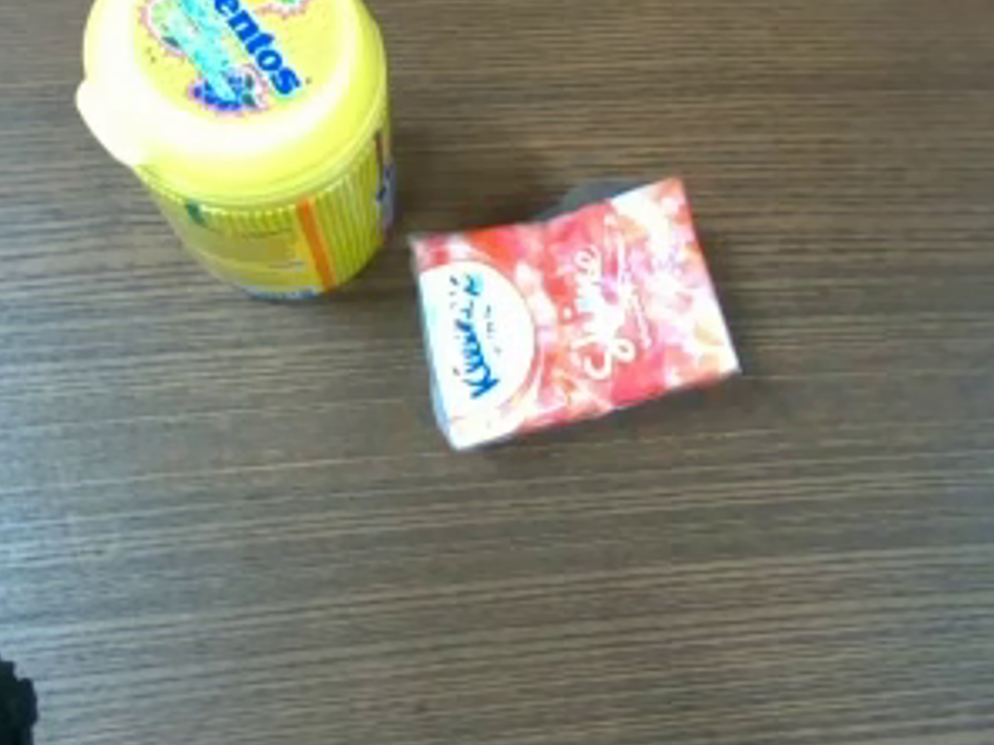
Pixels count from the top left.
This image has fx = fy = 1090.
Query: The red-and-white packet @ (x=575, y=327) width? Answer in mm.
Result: 49 millimeters.
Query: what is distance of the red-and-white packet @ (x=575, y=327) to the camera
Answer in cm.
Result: 26.1 centimeters.
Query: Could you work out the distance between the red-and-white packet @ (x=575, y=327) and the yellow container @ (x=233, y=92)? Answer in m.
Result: 0.098 meters.
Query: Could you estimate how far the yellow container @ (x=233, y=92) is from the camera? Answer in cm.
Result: 20.0 centimeters.
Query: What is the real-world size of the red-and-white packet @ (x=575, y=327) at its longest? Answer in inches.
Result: 2.8 inches.
